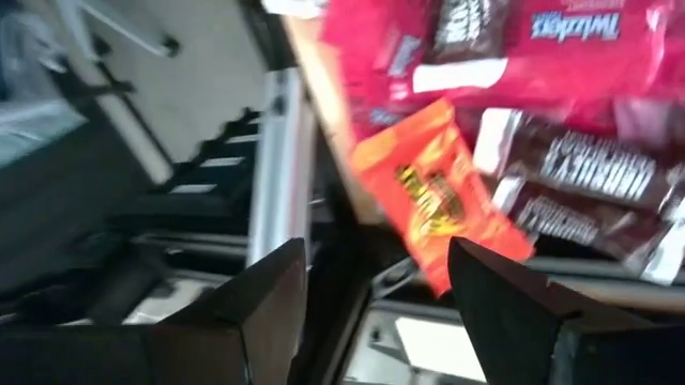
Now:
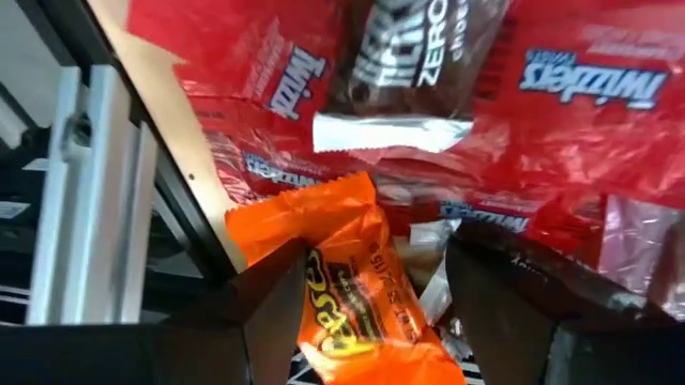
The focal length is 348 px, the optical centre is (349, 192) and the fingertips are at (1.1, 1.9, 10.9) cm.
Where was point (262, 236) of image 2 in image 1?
[376, 161]
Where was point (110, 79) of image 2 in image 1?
[295, 75]
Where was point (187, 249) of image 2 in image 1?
[326, 201]
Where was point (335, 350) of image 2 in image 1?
[431, 228]
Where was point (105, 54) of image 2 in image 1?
[294, 60]
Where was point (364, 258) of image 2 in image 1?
[448, 164]
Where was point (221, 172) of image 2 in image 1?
[355, 126]
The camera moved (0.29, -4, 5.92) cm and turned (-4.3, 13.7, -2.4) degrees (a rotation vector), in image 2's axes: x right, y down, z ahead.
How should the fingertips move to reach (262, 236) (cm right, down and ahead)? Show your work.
Same point in image 1: (376, 161)
Lens distortion: small
With the camera's turn undone = (376, 161) rotated by (4.3, -13.7, 2.4) degrees = (294, 133)
Disparity in y = 133 - 236 = -103 px
Pixels from centre = 133 - 192 = -59 px
Depth = (focal length * move down - pixels from centre * move ahead) / disparity = (348 * (-4) - (-59) * 5.92) / (-103) = (-1392 - (-349.28)) / (-103) = -1042.72 / (-103) = 10.1 cm
Right of the camera = (x - centre x) * depth / focal length = (262 - 349) * 10.1 / 348 = -2.5 cm
Down from the camera = (y - centre y) * depth / focal length = (236 - 192) * 10.1 / 348 = 1.3 cm
From the fingertips = (right, down, depth) - fingertips = (-2.5, 1.3, 10.1) - (1.1, 1.9, 10.9) = (-3.6, -0.6, -0.8) cm
If I closed now, would that point be between the fingertips? maybe
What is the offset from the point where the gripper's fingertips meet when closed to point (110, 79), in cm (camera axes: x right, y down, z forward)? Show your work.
Same point in image 1: (295, 75)
Lens distortion: small
With the camera's turn undone = (295, 75) rotated by (4.3, -13.7, 2.4) degrees = (208, 31)
Disparity in x = 208 - 110 = 98 px
Pixels from centre = 208 - 349 = -141 px
Depth = (focal length * move right - pixels from centre * move ahead) / disparity = (348 * 0.29 - (-141) * 5.92) / 98 = (100.92 - (-834.72)) / 98 = 935.64 / 98 = 9.5 cm
Right of the camera = (x - centre x) * depth / focal length = (110 - 349) * 9.5 / 348 = -6.5 cm
Down from the camera = (y - centre y) * depth / focal length = (79 - 192) * 9.5 / 348 = -3.1 cm
From the fingertips = (right, down, depth) - fingertips = (-6.5, -3.1, 9.5) - (1.1, 1.9, 10.9) = (-7.6, -5.0, -1.4) cm
If I closed now, would that point be between the fingertips? no
